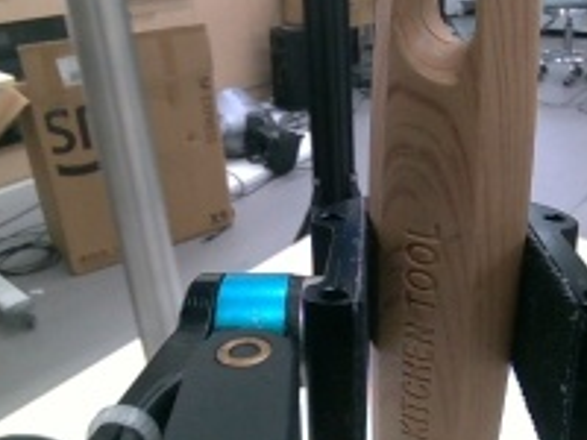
the spot at pixel x=71, y=236 depth (from camera):
1.9m.
depth of the spot at pixel x=435, y=253:
0.1m.
the spot at pixel x=544, y=198 camera distance:
2.3m.
distance camera to the spot at pixel x=406, y=165:
0.1m.
the spot at pixel x=209, y=16 depth value:
3.2m.
depth of the spot at pixel x=121, y=127:
0.2m.
